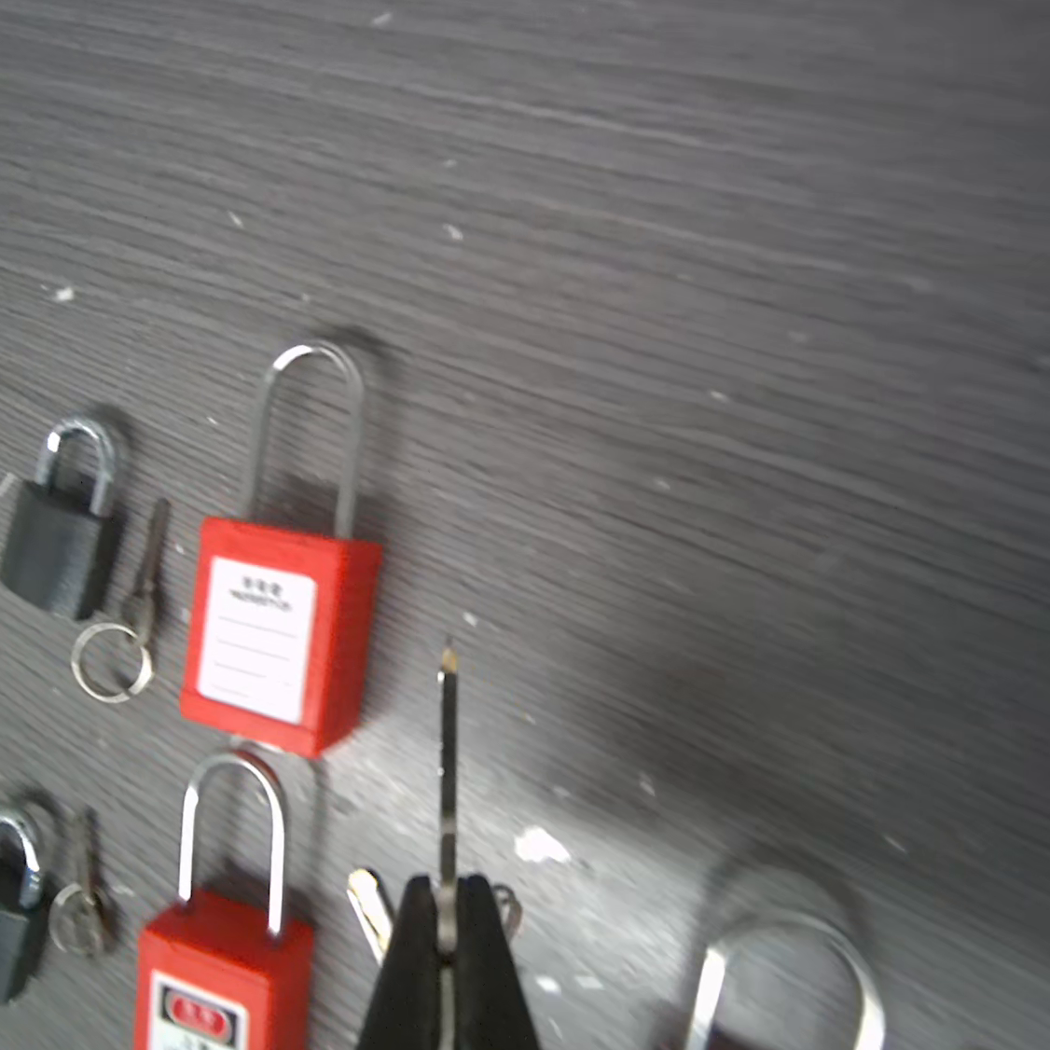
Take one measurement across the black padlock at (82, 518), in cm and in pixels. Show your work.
Real size ≈ 3.0 cm
Edge pixels: (17, 499), (119, 529)
Size in pixels = sqrt((119 - 17)^2 + (529 - 499)^2) = 106 px
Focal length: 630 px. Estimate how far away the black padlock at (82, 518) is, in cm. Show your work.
Depth = focal length * real size / size in pixels = 630 * 3.0 / 106 = 17.8 cm
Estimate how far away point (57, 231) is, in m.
0.19
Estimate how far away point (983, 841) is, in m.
0.11
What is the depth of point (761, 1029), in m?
0.12
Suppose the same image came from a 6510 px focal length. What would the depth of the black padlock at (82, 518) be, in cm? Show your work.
Depth = focal length * real size / size in pixels = 6510 * 3.0 / 106 = 184.2 cm
